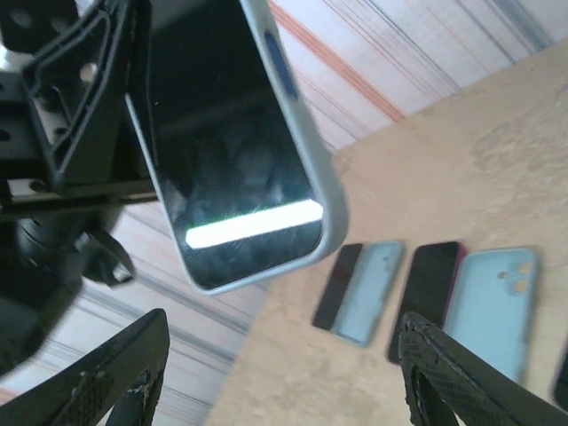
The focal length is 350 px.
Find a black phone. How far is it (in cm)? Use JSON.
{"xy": [346, 262], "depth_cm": 56.9}
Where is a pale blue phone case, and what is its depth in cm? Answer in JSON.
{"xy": [490, 310], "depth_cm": 32.4}
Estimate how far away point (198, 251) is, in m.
0.13
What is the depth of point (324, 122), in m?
0.83
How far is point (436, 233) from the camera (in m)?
0.44
